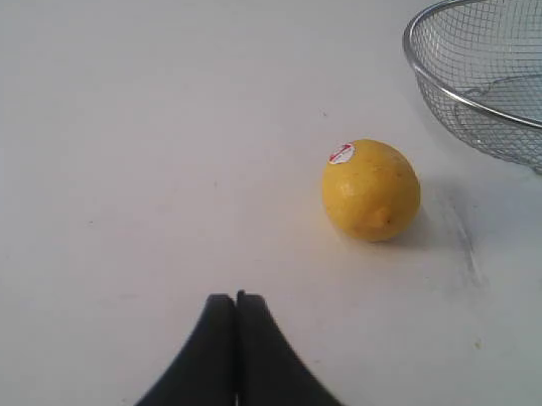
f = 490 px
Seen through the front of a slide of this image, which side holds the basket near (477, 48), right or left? Right.
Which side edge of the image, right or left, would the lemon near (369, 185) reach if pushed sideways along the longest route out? Left.
